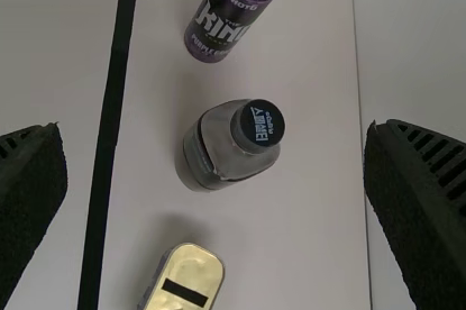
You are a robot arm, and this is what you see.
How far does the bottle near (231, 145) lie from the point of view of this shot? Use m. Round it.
Around 0.35 m.
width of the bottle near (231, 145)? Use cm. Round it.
Around 6 cm.
